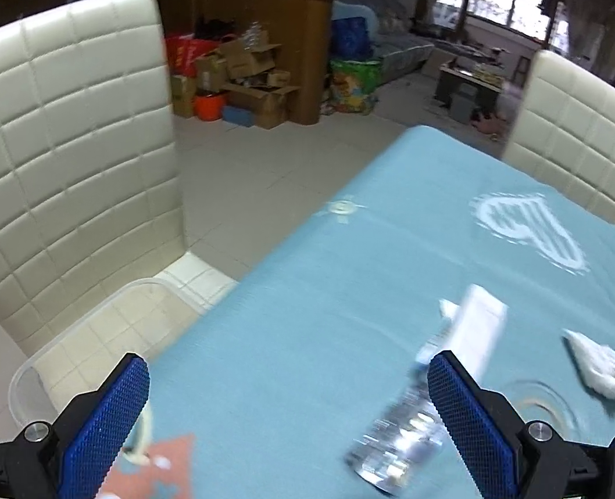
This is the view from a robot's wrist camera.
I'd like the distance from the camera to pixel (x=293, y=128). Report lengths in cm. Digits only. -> 220.2
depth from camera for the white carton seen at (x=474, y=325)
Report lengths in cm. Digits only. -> 22.1
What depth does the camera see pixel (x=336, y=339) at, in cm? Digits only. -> 23.5
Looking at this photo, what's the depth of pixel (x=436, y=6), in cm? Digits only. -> 436.8
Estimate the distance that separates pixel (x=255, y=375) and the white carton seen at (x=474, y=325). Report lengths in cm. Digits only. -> 14.8
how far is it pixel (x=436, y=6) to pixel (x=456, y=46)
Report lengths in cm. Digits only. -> 97.3
